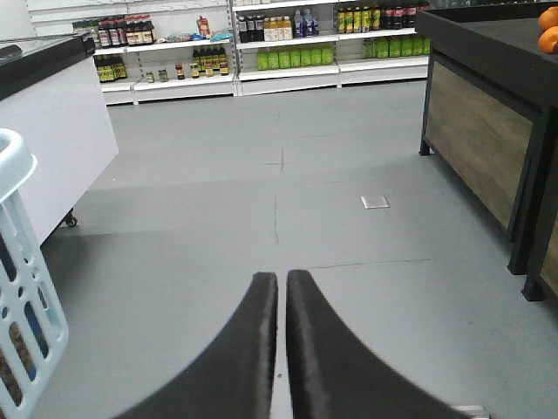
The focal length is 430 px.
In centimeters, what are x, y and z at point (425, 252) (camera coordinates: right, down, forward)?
(57.0, 21.6, 167.0)

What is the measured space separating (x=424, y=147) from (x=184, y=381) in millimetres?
2548

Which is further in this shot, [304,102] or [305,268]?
[304,102]

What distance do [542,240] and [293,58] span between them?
312.8 centimetres

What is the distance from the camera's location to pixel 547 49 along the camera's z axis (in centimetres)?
125.2

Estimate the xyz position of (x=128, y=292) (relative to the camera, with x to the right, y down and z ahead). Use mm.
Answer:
(-547, 356, 1609)

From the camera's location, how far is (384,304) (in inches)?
56.74

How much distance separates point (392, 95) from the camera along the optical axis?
3.56 meters

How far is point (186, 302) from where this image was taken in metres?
1.53

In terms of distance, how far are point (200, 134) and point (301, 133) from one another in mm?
735

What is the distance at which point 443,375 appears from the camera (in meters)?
1.18

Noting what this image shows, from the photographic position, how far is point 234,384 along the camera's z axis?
0.07 m

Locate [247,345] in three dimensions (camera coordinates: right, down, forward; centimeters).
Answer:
(-0.5, 2.8, 8.0)

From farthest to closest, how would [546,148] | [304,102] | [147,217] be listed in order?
[304,102], [147,217], [546,148]

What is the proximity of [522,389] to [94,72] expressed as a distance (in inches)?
71.36

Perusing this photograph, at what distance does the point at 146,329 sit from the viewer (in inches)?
56.42

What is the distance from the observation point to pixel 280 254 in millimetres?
1743

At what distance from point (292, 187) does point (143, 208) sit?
0.77m

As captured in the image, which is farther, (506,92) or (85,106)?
(85,106)

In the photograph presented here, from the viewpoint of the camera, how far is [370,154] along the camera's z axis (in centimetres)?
253.7

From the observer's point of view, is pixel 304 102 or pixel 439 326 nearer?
pixel 439 326

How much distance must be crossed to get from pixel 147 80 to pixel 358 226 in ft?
9.60

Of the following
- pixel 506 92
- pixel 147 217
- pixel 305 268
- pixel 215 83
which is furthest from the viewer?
pixel 215 83
